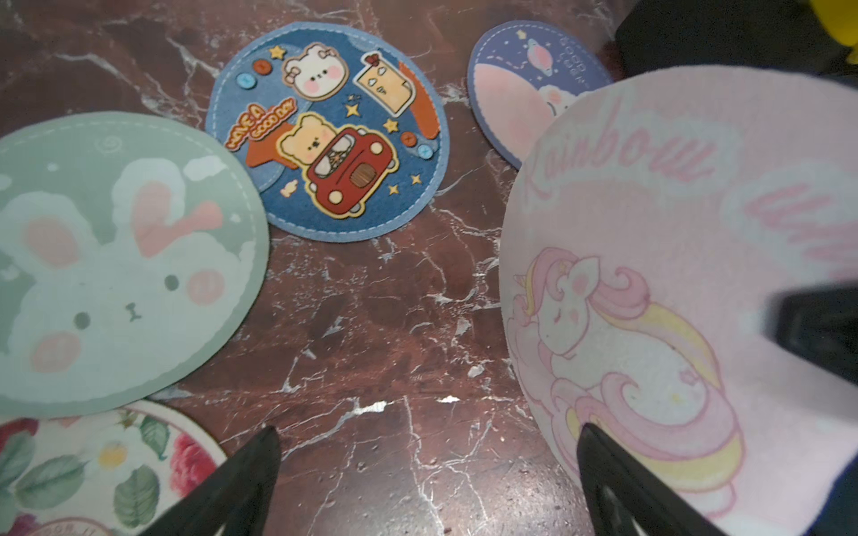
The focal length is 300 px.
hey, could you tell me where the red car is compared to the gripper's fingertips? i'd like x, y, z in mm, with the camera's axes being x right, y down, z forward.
(-56, -127, 139)
